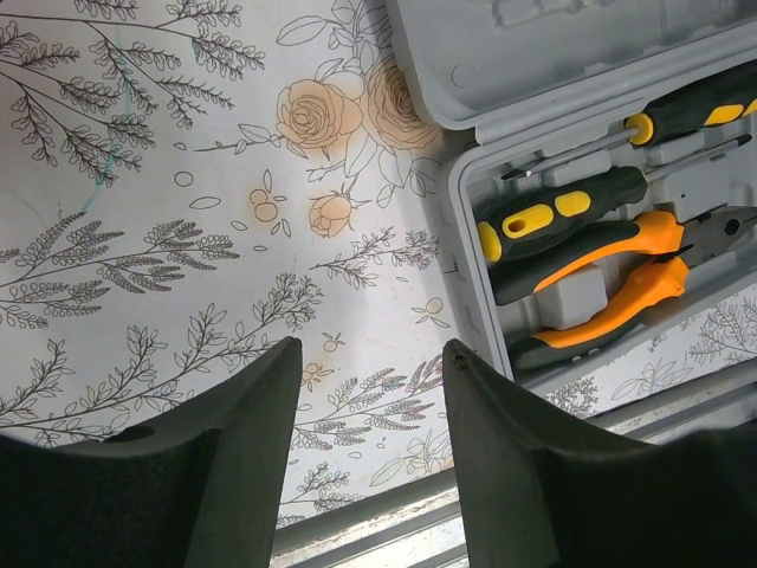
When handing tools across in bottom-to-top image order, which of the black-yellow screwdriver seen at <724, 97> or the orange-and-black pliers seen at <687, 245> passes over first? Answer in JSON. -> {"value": "the orange-and-black pliers"}
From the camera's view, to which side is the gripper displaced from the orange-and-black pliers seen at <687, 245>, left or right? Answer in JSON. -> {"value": "left"}
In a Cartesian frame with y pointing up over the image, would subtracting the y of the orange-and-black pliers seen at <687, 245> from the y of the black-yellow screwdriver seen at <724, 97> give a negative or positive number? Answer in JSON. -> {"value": "positive"}
